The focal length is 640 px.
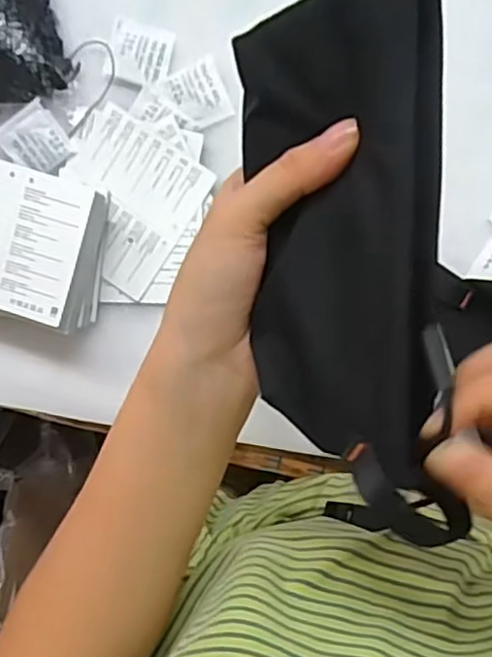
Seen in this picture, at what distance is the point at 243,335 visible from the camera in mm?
279

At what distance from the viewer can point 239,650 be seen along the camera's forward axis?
0.241m

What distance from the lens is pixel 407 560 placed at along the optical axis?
0.319 metres

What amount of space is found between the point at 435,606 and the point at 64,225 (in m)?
0.319

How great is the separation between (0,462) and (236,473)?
284 mm

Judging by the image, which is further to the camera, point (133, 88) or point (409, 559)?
point (133, 88)

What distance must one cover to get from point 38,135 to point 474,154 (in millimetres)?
295

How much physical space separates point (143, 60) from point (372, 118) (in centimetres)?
27.3

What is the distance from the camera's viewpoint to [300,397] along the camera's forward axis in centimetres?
25.2

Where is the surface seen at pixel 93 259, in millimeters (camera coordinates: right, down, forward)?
(-99, -43, 458)

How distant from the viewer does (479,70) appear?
0.437 metres

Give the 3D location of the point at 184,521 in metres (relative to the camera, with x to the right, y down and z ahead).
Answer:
(-0.029, 0.094, 0.308)

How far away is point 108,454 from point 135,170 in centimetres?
22.9

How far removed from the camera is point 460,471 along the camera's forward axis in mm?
212

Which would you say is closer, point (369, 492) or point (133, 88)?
point (369, 492)

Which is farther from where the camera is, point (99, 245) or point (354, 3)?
point (99, 245)

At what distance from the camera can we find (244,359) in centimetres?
28.4

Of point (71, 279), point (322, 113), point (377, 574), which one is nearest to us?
point (322, 113)

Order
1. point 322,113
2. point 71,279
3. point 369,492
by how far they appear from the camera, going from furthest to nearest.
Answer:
point 71,279
point 322,113
point 369,492

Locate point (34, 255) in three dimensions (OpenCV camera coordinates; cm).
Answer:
(-13.2, -4.3, 44.3)

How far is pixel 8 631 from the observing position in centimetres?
33.0

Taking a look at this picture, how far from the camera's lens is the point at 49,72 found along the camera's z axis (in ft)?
1.564

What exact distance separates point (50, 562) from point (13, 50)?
0.326 metres
